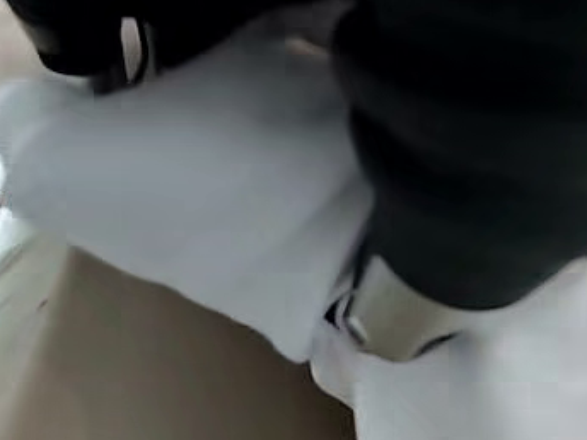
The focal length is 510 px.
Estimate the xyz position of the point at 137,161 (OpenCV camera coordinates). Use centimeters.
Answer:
(-3.2, -1.2, 10.5)

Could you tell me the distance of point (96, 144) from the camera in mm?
105

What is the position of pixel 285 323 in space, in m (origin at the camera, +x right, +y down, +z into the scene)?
(-0.002, 0.023, 0.111)

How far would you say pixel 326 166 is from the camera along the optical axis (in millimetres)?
102

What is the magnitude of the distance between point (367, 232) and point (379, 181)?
2.5cm

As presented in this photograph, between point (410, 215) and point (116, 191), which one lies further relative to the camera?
point (116, 191)

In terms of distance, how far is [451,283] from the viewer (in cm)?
8.4

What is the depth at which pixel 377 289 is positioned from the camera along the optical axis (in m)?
0.095

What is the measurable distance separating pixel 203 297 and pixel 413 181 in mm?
58

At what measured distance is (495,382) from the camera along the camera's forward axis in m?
0.120

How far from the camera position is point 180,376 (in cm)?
21.0

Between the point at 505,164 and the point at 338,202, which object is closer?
the point at 505,164

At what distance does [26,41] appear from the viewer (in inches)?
6.96

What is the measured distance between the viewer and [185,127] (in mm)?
106

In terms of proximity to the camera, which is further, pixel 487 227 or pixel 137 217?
pixel 137 217

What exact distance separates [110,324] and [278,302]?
0.128 m

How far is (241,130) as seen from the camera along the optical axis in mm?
105

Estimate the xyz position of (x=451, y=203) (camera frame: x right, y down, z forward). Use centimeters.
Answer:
(2.1, -0.2, 7.2)

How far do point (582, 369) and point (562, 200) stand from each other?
78mm
